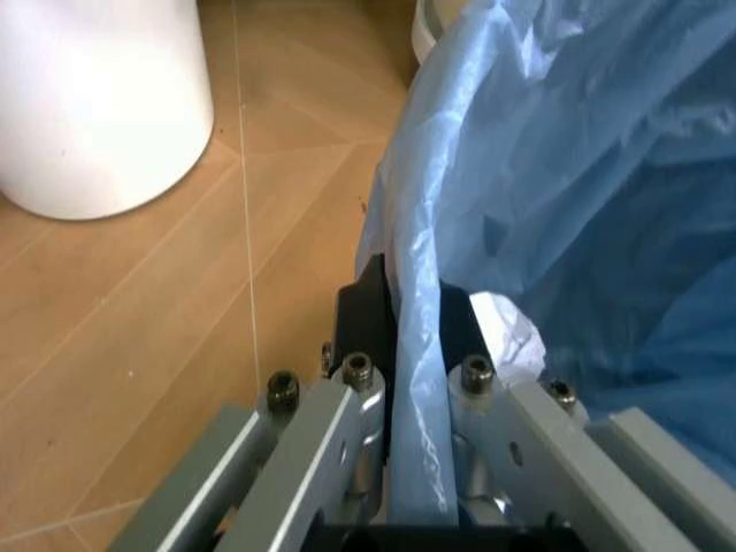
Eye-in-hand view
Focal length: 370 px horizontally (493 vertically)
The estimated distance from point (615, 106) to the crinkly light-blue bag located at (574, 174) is 1.1 inches.
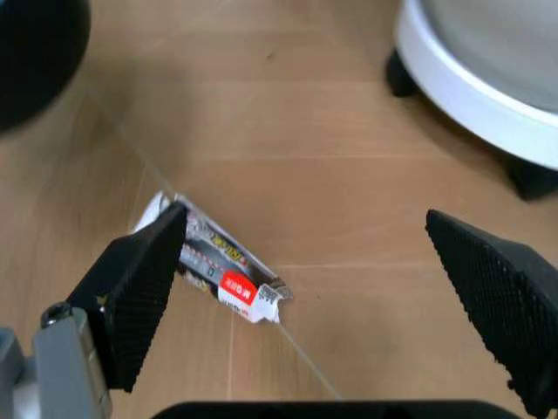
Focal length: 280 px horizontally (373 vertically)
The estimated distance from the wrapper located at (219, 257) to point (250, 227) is 3.1 inches.
